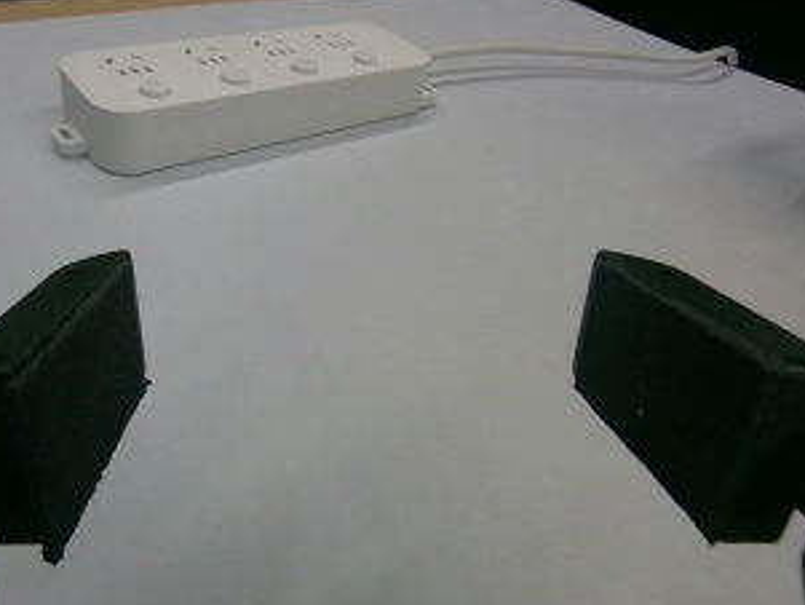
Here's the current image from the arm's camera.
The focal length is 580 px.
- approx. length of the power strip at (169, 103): 201 millimeters
